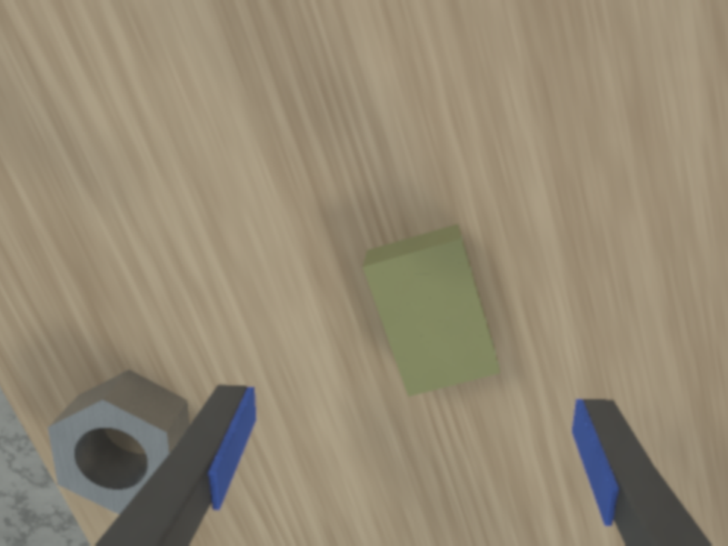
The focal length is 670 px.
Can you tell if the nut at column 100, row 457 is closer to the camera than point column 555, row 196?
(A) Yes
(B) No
(B)
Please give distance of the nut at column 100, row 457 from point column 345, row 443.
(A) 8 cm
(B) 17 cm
(A)
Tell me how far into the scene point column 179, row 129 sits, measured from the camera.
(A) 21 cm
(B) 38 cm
(A)
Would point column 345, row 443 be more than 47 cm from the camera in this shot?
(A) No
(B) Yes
(A)
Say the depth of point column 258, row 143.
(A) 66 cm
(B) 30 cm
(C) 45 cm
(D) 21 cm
(D)
